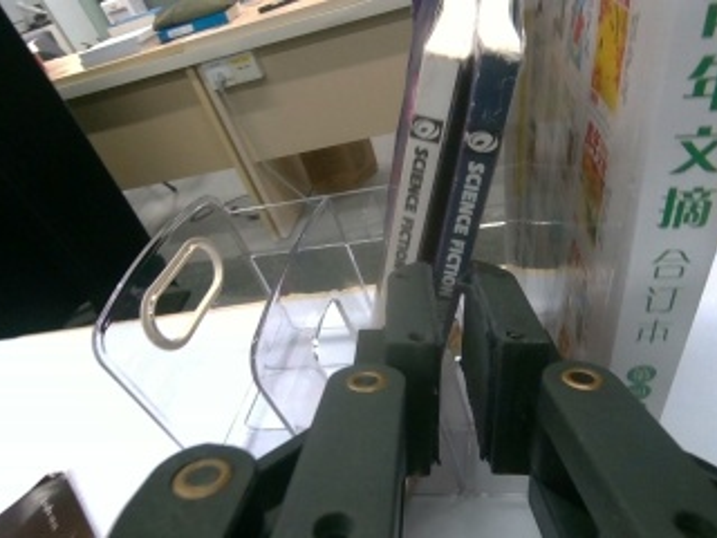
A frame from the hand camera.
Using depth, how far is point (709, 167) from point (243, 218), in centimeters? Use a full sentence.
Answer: The 3D distance between point (709, 167) and point (243, 218) comes to 29.4 cm.
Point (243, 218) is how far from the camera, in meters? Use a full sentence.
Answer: The estimated depth of point (243, 218) from the camera is 0.338 m.
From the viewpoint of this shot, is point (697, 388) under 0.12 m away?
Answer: no
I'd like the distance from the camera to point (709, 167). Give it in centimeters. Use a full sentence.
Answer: Point (709, 167) has a depth from the camera of 7.9 cm.
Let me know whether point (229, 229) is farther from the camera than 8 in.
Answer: yes
